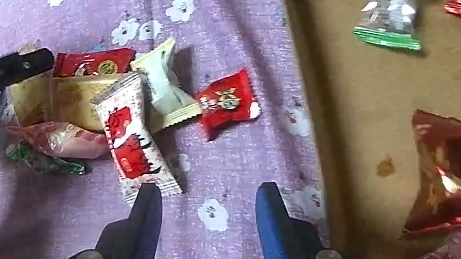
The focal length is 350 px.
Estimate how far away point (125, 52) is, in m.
0.246
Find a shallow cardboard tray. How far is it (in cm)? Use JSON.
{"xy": [363, 90], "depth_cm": 17.9}
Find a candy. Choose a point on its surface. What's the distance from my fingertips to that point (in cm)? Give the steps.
Where the fingertips would meet: at (212, 196), depth ≈ 12.9 cm
Candy: at (229, 100), depth ≈ 19.5 cm
Forward = object depth − fingertip depth = 19.5 − 12.9 = 6.6 cm
Right of the fingertips ≈ 1.0 cm
Down from the fingertips ≈ -3.7 cm
Straight-line distance = √(forward² + right² + down²) = √(6.6² + 1.0² + (-3.7)²) = 7.6 cm
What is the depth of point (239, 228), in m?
0.180
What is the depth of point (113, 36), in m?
0.267
